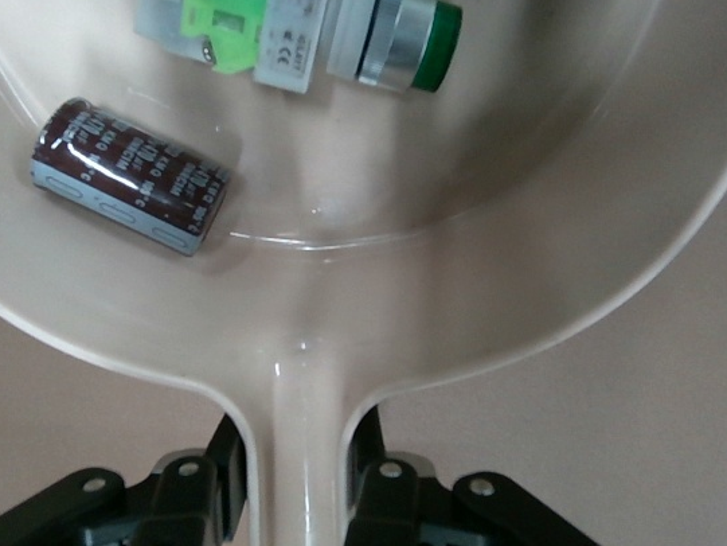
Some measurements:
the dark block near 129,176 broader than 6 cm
no
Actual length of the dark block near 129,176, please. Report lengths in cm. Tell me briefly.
Around 5.7 cm long.
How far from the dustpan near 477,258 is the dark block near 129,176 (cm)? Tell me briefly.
Roughly 11.3 cm.
